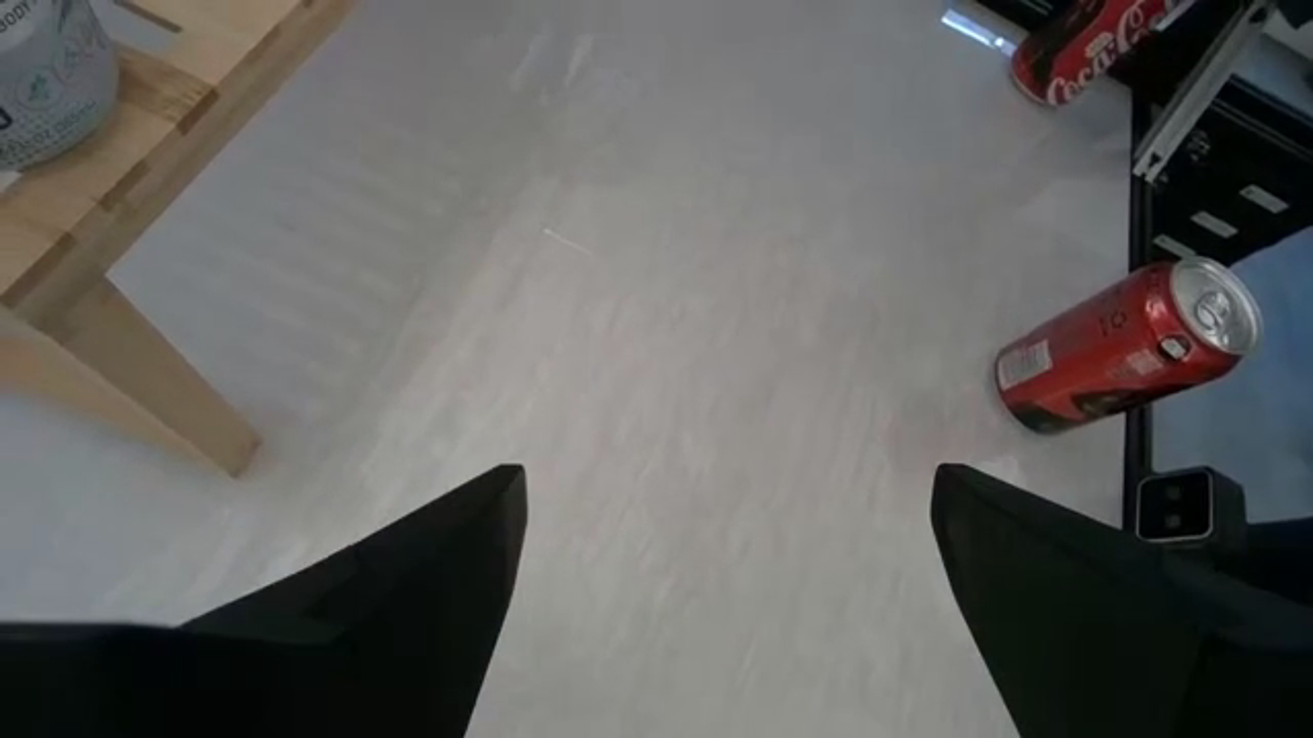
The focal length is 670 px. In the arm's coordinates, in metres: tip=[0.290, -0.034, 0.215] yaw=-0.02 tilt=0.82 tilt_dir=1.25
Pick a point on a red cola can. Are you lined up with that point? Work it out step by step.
Red cola can: pixel (1164, 331)
Where the gripper would land, going straight down: (541, 610)
Gap right in the image ~ 0.277 m
Gap up in the image ~ 0.125 m
Image right, in the arm's axes = (cos(yaw), sin(yaw)) = (cos(-0.02), sin(-0.02)) = (1.000, -0.020)
Image up, in the arm's axes = (-sin(yaw), cos(yaw)) = (0.020, 1.000)
Move = gap right * image right + gap up * image up = 0.277 * (1.000, -0.020) + 0.125 * (0.020, 1.000) = (0.280, 0.119) m
Goal = tip + move = (0.290, -0.034) + (0.280, 0.119) = (0.570, 0.085) m
Distance to move = sqrt(0.280**2 + 0.119**2) = 0.304 m
Lined up (within 0.02 m)? 0.304 >= 0.02, so no
